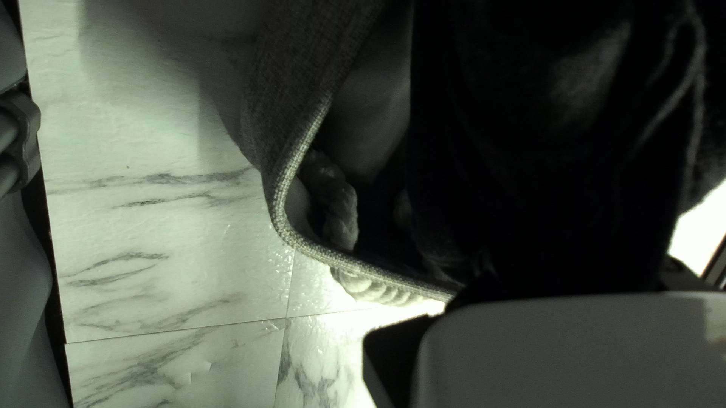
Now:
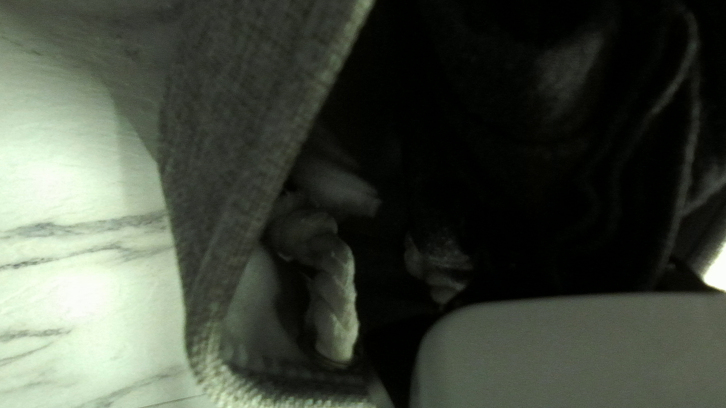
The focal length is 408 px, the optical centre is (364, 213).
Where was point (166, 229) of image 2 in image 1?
[239, 184]
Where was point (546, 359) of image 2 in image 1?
on the gripper
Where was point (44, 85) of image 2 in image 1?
[179, 80]
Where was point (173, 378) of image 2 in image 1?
[232, 304]
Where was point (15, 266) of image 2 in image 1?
[141, 204]
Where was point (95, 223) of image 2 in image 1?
[195, 176]
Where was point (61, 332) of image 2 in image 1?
[162, 257]
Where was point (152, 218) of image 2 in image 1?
[232, 175]
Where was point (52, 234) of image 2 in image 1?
[168, 182]
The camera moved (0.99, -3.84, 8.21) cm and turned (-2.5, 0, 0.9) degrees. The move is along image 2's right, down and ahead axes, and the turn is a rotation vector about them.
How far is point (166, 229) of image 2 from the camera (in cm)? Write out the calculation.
Match in image 1: (239, 184)
Lens distortion: small
With the camera's turn undone = (239, 184) rotated by (2.5, 0, -0.9) degrees = (238, 168)
Disparity in x = 238 - 166 = 72 px
Pixels from centre = 238 - 364 = -126 px
Depth = (focal length × move right - pixels from centre × move ahead) / disparity = (408 × 0.99 - (-126) × 8.21) / 72 = (403.92 - (-1034.46)) / 72 = 1438.38 / 72 = 20.0 cm
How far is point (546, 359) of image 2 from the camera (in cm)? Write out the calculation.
Match in image 1: it moves with the camera, so can't triangulate
Estimated depth ≈ 6.6 cm
